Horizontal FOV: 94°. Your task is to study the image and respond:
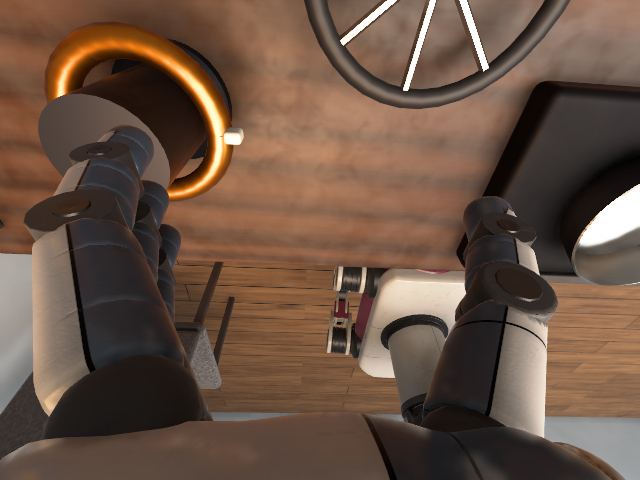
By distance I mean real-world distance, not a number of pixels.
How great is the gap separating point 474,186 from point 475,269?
1.011 ft

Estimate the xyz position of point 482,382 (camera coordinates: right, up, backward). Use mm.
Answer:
(35, -31, -64)

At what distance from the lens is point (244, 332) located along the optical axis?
6.054 ft

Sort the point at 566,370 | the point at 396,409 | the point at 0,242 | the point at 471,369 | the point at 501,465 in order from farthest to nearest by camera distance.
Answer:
the point at 396,409 → the point at 566,370 → the point at 0,242 → the point at 471,369 → the point at 501,465

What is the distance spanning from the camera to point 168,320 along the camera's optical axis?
0.178 ft

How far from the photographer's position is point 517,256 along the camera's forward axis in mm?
99

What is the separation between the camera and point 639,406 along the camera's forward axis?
2637mm

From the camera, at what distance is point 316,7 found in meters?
0.209

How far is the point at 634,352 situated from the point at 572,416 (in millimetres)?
1136

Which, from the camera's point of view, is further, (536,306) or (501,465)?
(536,306)

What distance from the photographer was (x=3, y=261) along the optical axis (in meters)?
0.911

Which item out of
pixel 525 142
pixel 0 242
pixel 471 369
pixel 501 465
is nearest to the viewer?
pixel 501 465

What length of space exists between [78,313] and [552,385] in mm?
3182

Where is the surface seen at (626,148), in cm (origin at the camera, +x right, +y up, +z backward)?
(30.3, 9.1, -29.6)

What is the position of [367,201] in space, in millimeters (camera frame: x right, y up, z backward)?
(60, 49, -379)

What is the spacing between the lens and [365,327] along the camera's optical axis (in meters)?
0.970

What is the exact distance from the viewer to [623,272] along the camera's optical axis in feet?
1.191

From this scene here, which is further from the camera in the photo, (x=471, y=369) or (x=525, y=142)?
(x=525, y=142)

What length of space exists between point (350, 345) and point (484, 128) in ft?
2.881

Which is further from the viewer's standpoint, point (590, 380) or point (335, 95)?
point (590, 380)

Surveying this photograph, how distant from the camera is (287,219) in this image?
1.296 ft

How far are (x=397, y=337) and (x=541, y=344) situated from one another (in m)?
0.809

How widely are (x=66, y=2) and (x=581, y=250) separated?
0.594 metres
